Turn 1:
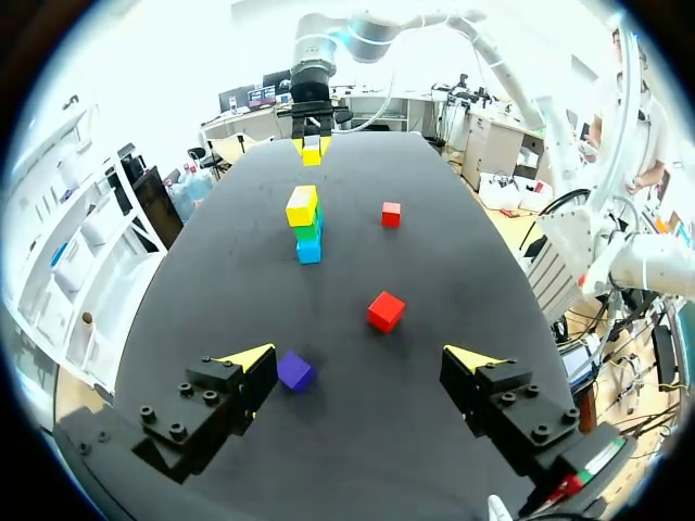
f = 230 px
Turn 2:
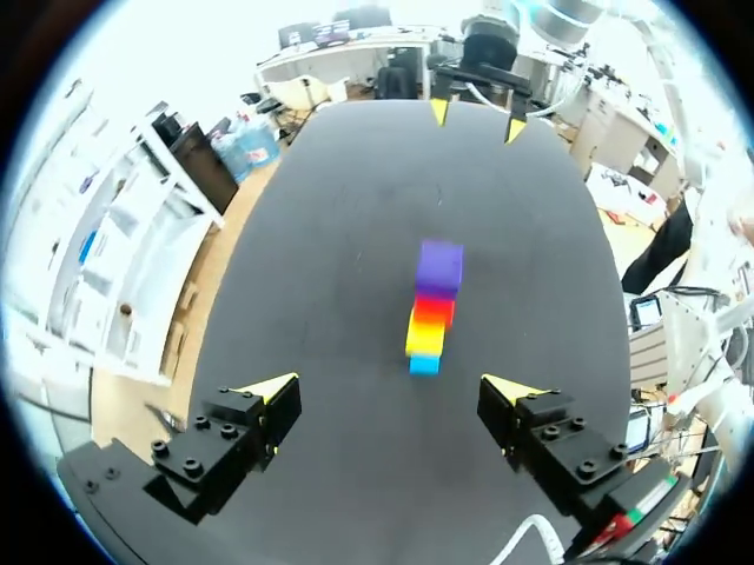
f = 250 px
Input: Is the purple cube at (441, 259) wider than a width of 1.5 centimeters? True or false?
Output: True.
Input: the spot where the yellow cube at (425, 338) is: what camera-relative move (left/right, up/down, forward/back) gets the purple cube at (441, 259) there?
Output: Left by 1.2 centimeters, then down by 6.6 centimeters, then forward by 0.6 centimeters.
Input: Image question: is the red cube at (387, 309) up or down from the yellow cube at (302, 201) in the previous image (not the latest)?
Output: Down.
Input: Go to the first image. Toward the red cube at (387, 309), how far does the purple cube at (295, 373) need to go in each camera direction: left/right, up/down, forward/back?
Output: Right by 9.4 centimeters, then up by 5.8 centimeters, then forward by 4.8 centimeters.
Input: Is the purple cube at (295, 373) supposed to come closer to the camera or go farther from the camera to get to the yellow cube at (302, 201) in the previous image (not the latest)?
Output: Farther.
